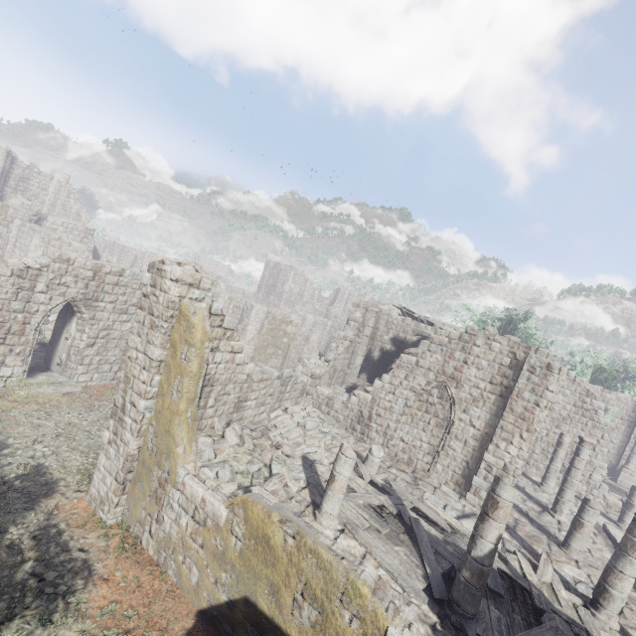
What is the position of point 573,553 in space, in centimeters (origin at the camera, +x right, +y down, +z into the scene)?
(935, 859, 1162)

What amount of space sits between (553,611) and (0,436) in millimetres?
17433

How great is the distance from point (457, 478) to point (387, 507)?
193 inches

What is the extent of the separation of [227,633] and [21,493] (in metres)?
6.90

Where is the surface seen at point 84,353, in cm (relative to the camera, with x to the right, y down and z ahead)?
(-1164, 176, 1588)

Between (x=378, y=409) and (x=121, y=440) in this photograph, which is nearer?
(x=121, y=440)

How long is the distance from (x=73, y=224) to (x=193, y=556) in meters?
34.2

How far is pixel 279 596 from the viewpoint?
622 cm

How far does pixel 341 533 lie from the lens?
8805 millimetres

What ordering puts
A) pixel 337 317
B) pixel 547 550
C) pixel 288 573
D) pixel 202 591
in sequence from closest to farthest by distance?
pixel 288 573 → pixel 202 591 → pixel 547 550 → pixel 337 317

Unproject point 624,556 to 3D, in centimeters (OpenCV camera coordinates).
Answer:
(827, 645, 858)

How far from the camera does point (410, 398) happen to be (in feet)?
48.6

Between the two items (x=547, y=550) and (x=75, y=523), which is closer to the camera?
(x=75, y=523)

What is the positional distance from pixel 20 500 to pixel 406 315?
25.8 meters

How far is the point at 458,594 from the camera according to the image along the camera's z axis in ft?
23.6

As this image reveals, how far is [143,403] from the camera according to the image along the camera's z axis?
8.46 meters

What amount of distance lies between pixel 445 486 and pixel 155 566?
440 inches

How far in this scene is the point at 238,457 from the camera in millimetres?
9914

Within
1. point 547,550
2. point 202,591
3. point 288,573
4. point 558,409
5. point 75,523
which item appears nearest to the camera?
point 288,573

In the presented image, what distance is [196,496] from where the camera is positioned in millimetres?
7574

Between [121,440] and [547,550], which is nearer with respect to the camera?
[121,440]

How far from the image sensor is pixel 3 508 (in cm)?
825

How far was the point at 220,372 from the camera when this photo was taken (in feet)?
36.2
